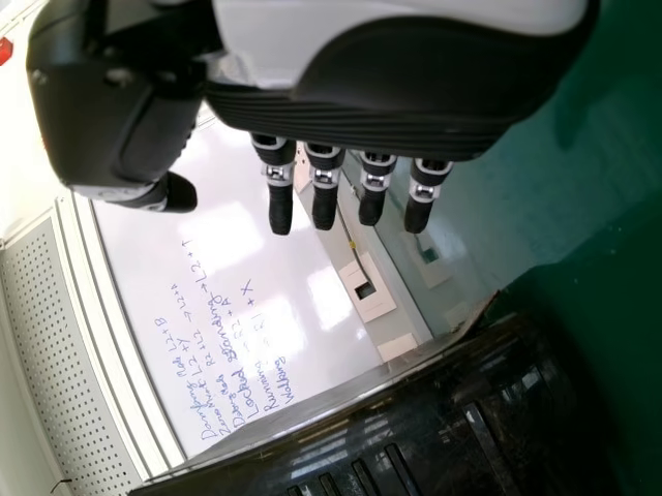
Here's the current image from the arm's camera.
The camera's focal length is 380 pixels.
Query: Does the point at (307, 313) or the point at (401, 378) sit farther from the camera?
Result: point at (307, 313)
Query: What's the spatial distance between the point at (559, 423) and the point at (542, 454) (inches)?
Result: 0.7
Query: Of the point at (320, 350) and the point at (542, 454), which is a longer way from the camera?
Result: point at (320, 350)
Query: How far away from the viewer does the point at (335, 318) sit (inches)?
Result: 28.3
